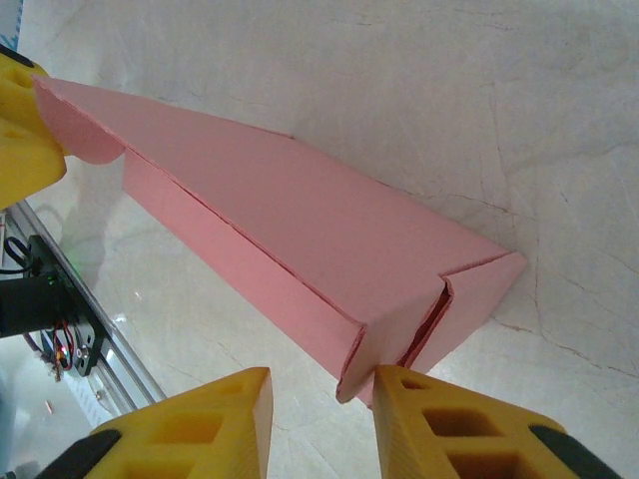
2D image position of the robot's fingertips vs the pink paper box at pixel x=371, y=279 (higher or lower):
lower
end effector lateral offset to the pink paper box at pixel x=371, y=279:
0.4 inches to the right
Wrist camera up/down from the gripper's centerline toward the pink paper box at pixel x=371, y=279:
up
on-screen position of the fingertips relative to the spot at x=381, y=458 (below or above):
above
